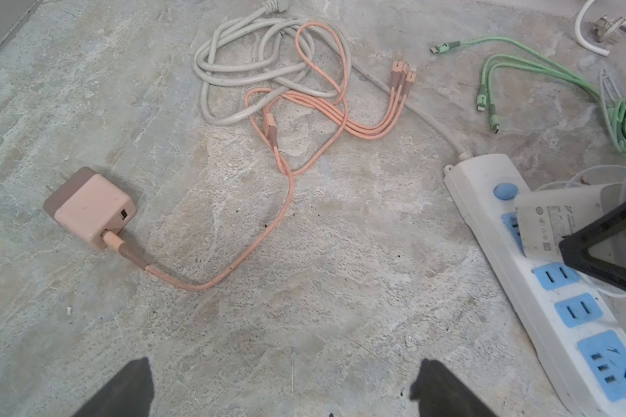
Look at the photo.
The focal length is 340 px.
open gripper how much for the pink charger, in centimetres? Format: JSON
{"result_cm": 5.1}
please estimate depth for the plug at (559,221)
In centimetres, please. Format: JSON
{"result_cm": 23.1}
